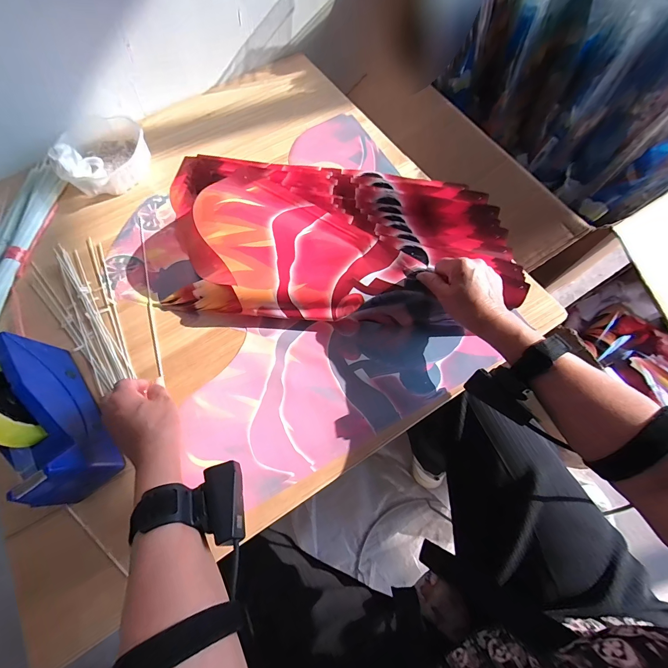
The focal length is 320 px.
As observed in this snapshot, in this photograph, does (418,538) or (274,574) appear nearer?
(274,574)

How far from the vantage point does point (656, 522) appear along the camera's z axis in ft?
0.834

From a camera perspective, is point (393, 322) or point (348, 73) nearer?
point (393, 322)

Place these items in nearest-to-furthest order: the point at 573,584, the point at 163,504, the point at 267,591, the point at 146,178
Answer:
the point at 163,504 → the point at 573,584 → the point at 267,591 → the point at 146,178

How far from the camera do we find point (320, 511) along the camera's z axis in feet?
2.679

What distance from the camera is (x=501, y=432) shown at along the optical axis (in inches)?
16.39

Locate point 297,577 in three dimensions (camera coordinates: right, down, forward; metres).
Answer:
(-0.050, 0.335, 0.434)

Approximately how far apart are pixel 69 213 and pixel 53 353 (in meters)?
0.295

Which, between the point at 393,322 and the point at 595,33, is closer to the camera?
the point at 393,322

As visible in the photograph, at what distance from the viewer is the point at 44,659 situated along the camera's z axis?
33.3 cm

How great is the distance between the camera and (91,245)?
1.742ft

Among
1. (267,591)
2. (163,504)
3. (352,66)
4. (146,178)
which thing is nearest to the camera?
(163,504)

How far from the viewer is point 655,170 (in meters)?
0.525

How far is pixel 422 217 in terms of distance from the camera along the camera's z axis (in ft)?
1.635

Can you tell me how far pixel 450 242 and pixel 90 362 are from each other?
0.557 metres

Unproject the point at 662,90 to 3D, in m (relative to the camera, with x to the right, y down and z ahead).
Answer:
(0.548, -0.406, 0.525)

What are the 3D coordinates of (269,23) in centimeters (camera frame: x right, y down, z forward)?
(-13.0, -62.7, 63.7)

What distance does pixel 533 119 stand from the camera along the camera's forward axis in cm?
69.5

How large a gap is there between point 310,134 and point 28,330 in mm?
573

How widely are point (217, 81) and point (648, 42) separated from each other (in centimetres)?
78.5

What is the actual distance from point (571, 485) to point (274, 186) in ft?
1.908

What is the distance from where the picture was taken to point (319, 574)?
0.440 m

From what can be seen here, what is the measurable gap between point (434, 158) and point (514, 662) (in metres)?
0.805
